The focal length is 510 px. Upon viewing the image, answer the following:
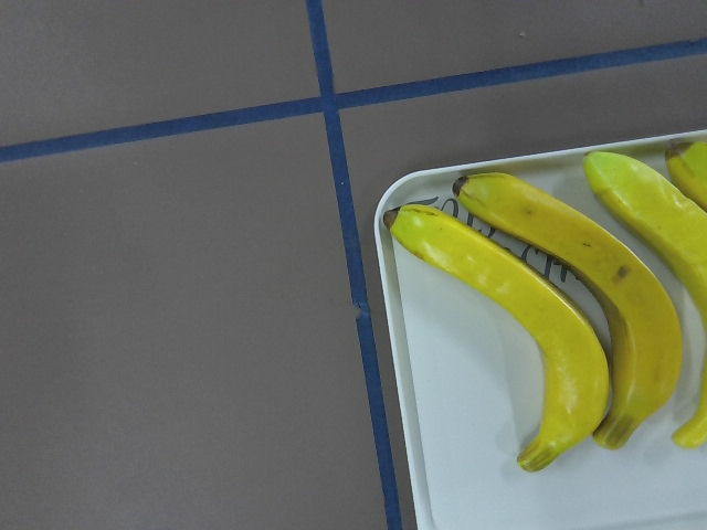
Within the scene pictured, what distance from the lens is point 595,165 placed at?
1.016ft

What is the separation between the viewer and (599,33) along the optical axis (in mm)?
324

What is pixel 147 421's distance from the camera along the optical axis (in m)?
0.344

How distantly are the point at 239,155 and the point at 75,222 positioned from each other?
0.382 feet

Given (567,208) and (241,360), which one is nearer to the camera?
(567,208)

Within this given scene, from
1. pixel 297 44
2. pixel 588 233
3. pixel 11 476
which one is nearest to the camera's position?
pixel 588 233

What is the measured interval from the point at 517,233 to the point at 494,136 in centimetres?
7.0

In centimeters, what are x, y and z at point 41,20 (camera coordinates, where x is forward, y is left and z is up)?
(32.6, 20.0, 15.9)

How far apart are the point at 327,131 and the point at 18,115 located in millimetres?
201

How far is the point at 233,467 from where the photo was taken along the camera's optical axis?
0.346m

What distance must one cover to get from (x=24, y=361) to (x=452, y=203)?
302 mm

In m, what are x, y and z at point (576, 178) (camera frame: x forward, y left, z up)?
(0.332, -0.143, 0.058)

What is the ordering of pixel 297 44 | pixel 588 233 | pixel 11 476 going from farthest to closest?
pixel 11 476
pixel 297 44
pixel 588 233

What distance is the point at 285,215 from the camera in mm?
334

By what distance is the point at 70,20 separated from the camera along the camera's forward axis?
0.326m

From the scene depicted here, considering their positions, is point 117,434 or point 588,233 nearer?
point 588,233

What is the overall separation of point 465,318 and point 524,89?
0.151m

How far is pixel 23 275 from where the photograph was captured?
0.339m

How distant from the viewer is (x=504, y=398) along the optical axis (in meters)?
0.341

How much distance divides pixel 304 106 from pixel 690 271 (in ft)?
0.861

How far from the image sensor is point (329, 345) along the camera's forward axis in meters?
0.340

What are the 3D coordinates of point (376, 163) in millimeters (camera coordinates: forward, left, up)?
(332, -14, 67)

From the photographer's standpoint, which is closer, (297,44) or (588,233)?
(588,233)
